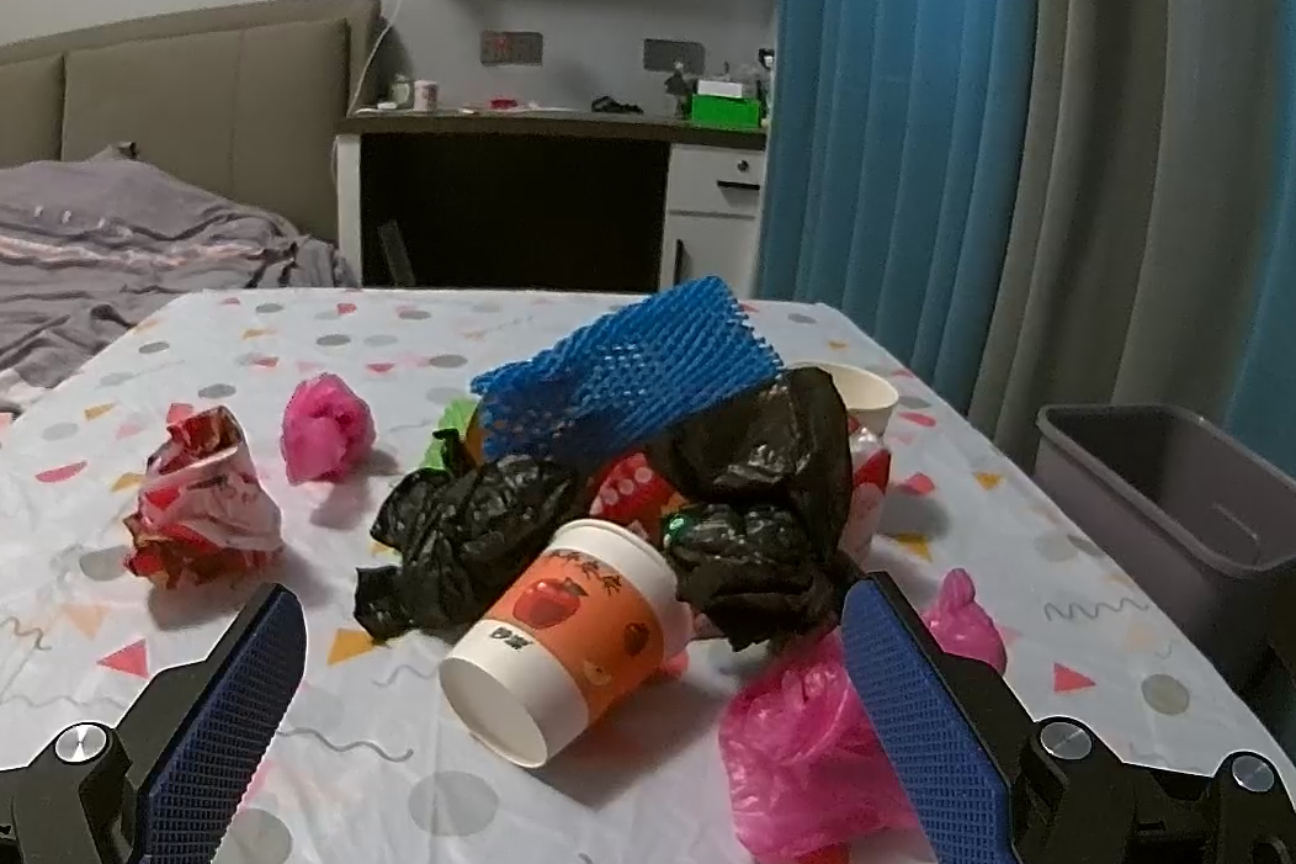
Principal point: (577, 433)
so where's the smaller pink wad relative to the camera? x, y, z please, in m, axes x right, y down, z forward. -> [-0.141, 0.019, 0.410]
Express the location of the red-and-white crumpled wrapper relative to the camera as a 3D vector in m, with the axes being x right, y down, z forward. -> [-0.175, 0.050, 0.318]
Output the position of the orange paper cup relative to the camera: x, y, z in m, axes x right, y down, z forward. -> [-0.004, 0.090, 0.248]
